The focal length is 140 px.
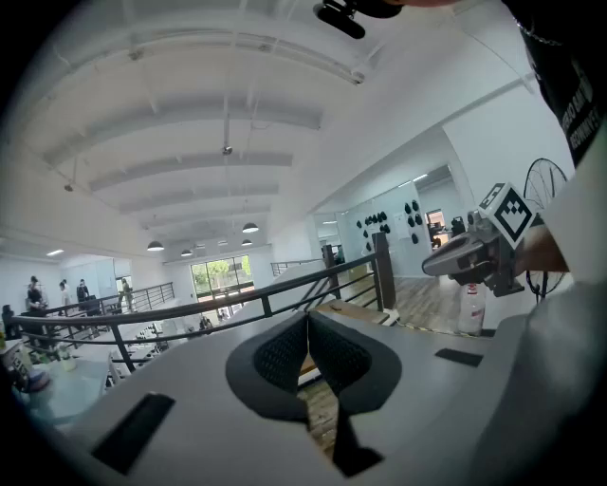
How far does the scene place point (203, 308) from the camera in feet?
2.948

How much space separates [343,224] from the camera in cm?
493.5

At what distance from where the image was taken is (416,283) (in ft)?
8.960

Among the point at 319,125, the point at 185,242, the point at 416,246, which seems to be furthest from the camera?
the point at 185,242

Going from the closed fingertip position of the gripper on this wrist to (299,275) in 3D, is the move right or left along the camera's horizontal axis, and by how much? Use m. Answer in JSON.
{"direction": "left", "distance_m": 0.138}

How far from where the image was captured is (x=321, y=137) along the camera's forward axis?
99.82 inches

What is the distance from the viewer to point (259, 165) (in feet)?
11.143

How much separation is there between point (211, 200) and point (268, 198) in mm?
2188

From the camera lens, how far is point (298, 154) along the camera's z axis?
337.7 centimetres

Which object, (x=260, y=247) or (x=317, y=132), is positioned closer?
(x=317, y=132)

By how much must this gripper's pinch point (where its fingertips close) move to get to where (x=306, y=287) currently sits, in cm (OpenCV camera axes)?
(1.7, 86.3, 270.9)

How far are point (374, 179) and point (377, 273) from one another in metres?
2.153

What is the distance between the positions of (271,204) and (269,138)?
3.310 meters

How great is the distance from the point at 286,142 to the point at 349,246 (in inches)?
146.20

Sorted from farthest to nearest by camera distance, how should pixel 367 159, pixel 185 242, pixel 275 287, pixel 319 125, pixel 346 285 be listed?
pixel 185 242, pixel 319 125, pixel 367 159, pixel 346 285, pixel 275 287

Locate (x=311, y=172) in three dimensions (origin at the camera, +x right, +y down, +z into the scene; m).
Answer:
(0.138, -1.604, 3.096)

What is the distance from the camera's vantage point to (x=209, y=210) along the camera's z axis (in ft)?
16.252

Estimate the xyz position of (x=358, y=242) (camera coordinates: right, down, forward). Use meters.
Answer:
(1.809, 0.019, 4.678)

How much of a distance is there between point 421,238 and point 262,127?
4125mm

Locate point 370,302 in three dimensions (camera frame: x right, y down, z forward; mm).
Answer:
(824, 769, 1653)

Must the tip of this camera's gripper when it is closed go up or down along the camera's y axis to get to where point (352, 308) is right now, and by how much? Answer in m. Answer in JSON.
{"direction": "down", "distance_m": 0.469}

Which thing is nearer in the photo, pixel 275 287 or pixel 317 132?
pixel 275 287

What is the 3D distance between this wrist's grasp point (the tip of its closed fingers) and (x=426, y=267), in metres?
0.209

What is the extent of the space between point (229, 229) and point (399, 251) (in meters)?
6.861

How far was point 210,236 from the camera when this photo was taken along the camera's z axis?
611.9 cm

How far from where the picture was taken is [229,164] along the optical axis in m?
3.005
